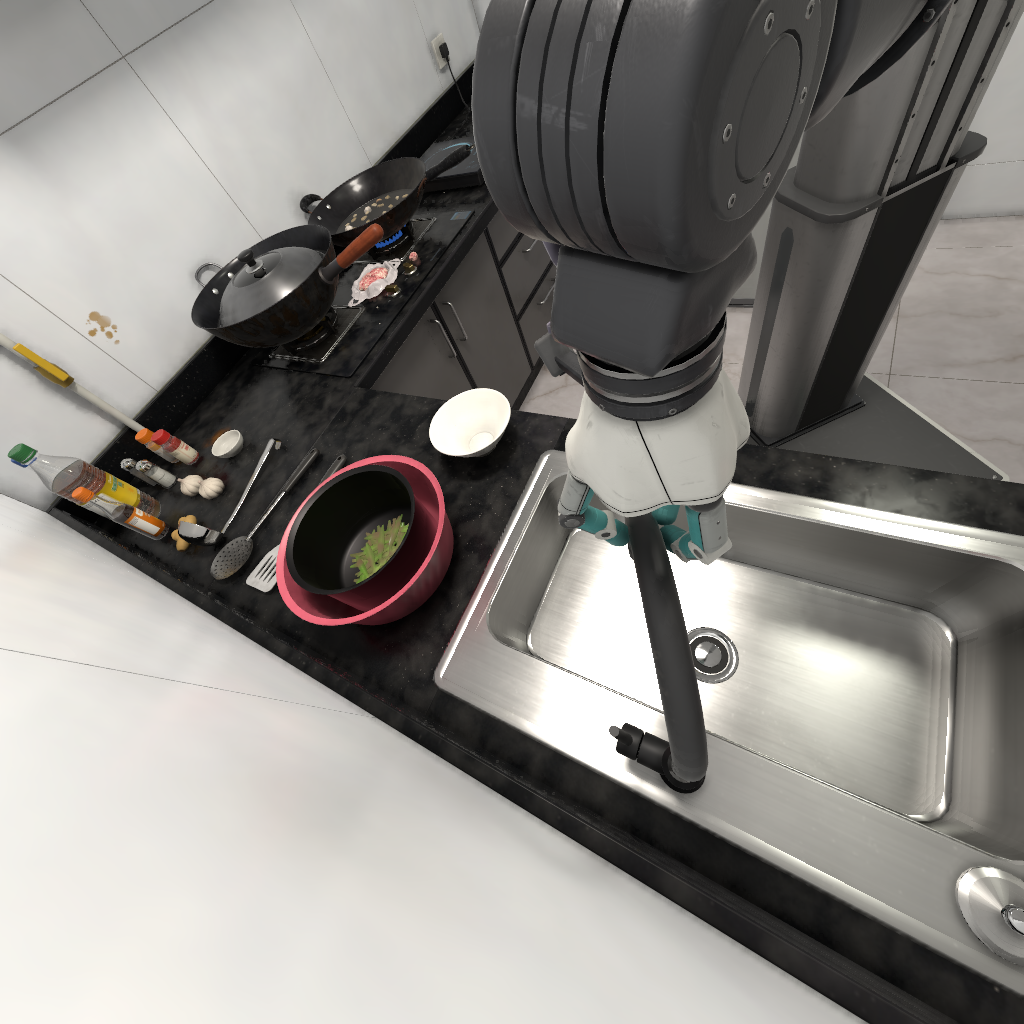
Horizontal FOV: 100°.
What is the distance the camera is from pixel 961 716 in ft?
1.897

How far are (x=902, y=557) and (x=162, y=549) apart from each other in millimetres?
1426

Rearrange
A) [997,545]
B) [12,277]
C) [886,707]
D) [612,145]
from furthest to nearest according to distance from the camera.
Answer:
1. [12,277]
2. [886,707]
3. [997,545]
4. [612,145]

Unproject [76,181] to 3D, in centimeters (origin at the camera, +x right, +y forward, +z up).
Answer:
(-101.6, 100.7, 77.1)

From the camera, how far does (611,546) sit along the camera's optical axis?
0.868 metres

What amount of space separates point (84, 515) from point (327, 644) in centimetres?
92.6

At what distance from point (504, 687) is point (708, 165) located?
62.3 centimetres

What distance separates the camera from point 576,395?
196.4cm

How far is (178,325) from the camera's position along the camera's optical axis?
1.239 m

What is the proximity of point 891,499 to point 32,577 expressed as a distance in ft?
3.334

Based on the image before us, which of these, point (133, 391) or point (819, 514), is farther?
point (133, 391)

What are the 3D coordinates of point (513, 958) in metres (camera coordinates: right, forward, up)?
(0.001, 0.193, -0.199)

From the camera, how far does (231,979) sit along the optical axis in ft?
0.393

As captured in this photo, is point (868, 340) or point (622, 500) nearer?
point (622, 500)

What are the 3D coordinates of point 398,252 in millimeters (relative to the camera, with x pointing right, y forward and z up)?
(-369, 1403, 843)

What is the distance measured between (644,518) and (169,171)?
1587 mm

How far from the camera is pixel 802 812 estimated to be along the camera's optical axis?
18.25 inches

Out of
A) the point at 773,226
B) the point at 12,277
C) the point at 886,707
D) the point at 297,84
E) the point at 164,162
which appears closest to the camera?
the point at 886,707

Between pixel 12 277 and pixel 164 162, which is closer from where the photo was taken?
pixel 12 277

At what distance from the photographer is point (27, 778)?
0.157 metres

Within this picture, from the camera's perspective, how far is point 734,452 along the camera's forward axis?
0.207m

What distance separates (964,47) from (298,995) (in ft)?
3.854

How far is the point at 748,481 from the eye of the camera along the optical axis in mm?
670
